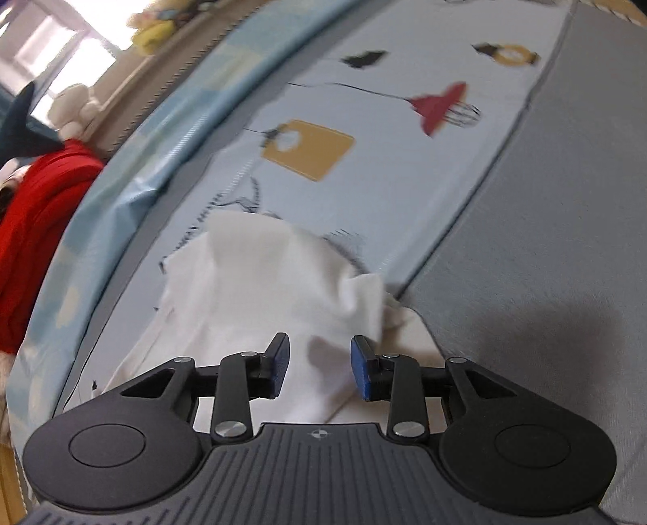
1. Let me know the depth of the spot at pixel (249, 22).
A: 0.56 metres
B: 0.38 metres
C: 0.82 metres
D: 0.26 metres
A: 0.56 metres
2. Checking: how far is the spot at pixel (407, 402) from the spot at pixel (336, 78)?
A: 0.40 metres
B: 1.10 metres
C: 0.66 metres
A: 0.40 metres
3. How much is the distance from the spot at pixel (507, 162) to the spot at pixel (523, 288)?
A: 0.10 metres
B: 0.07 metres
A: 0.10 metres
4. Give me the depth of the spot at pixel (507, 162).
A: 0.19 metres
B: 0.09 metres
A: 0.19 metres
